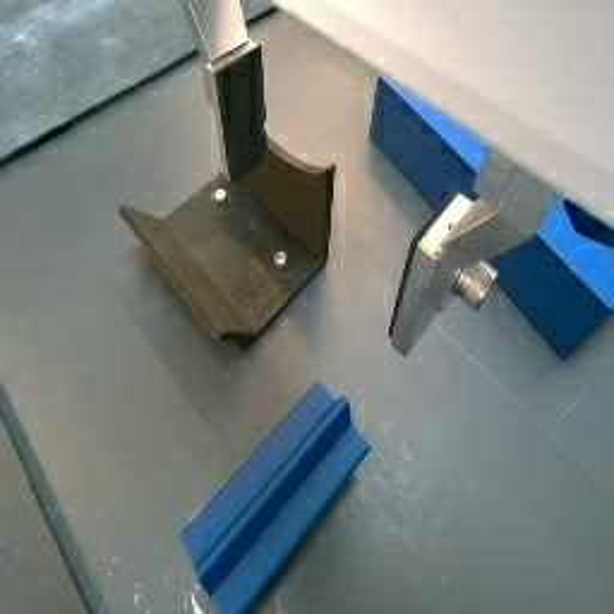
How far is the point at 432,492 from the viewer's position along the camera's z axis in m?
0.23

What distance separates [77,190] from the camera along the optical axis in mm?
339

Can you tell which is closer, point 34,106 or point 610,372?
point 610,372

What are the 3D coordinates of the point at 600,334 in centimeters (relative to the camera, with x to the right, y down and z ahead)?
(22.4, 1.6, 27.6)

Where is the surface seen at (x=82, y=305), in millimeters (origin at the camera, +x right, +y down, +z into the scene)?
(-166, -1, 284)

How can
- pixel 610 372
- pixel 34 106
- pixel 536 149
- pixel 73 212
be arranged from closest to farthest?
1. pixel 536 149
2. pixel 610 372
3. pixel 73 212
4. pixel 34 106

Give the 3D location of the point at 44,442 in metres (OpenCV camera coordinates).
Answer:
(-0.164, 0.065, 0.238)

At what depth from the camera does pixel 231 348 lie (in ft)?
0.88

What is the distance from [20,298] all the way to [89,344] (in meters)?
0.07

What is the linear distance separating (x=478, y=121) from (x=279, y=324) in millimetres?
217

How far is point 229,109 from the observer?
13.6cm

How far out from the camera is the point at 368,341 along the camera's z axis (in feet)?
0.89

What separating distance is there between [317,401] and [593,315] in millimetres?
181

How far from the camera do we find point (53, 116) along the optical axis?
0.36 m

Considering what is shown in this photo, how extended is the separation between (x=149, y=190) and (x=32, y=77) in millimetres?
149

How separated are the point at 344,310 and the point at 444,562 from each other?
0.14 metres

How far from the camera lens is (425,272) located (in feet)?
0.36

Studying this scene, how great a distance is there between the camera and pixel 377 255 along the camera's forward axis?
0.31 meters

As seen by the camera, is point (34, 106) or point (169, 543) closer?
point (169, 543)

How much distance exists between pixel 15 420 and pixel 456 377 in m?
0.30

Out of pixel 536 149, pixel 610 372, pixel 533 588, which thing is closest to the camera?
pixel 536 149

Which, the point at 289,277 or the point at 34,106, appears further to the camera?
the point at 34,106

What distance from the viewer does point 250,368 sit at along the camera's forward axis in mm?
263
